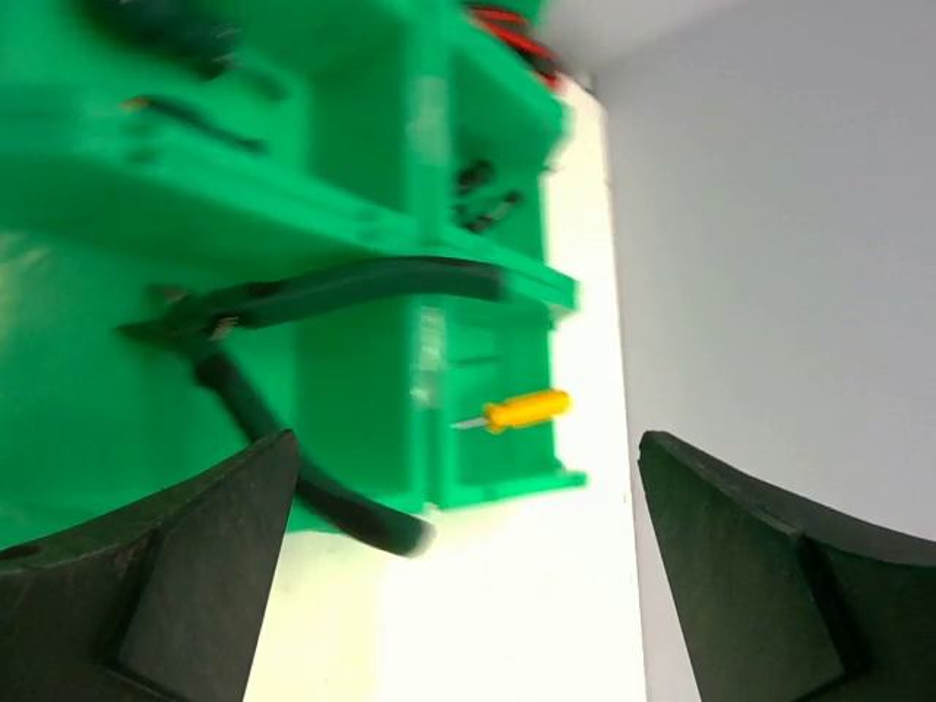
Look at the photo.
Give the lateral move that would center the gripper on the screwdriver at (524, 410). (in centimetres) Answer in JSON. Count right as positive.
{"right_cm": 3.4}
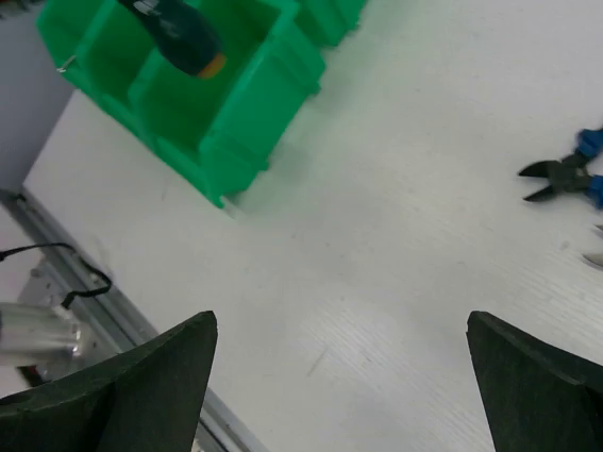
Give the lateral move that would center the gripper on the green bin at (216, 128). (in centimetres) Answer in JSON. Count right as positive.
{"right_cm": -10.0}
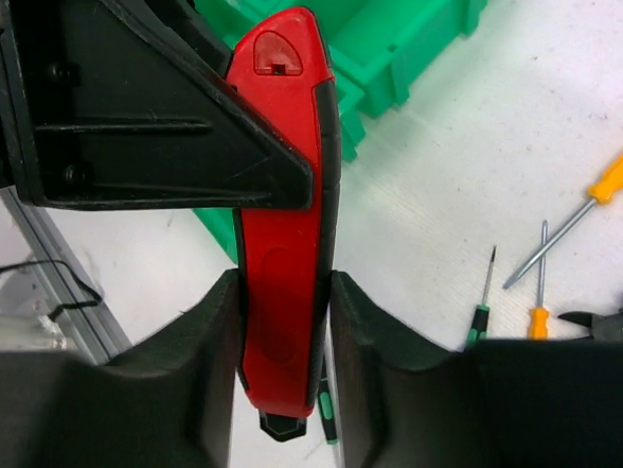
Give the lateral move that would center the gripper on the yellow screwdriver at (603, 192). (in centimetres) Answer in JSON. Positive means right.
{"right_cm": 23.2}
